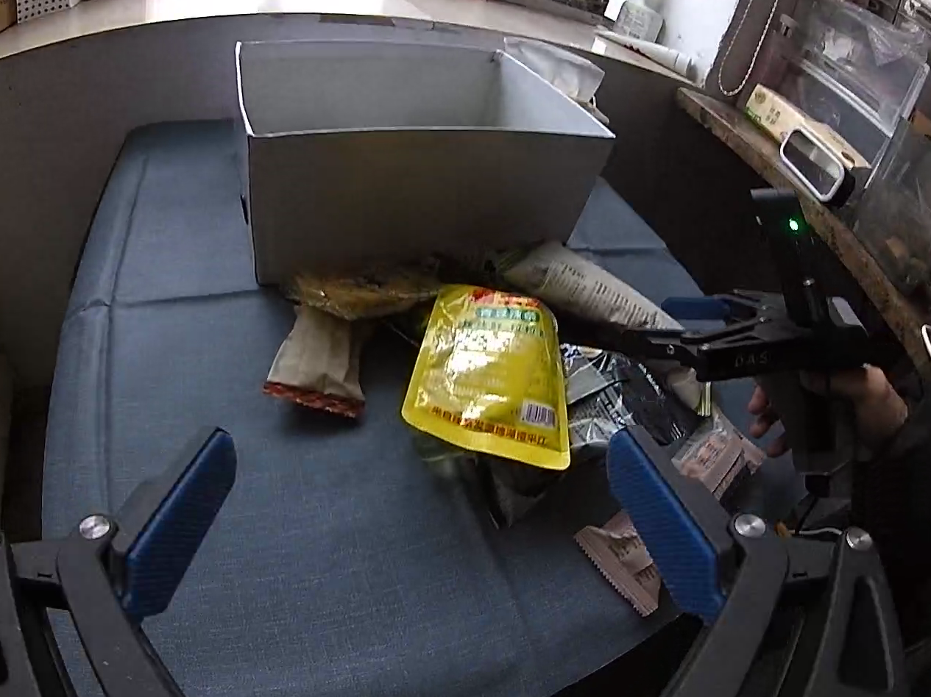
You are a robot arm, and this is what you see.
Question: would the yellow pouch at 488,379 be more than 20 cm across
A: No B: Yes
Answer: A: No

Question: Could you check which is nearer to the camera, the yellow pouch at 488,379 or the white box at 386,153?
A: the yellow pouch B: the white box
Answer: A: the yellow pouch

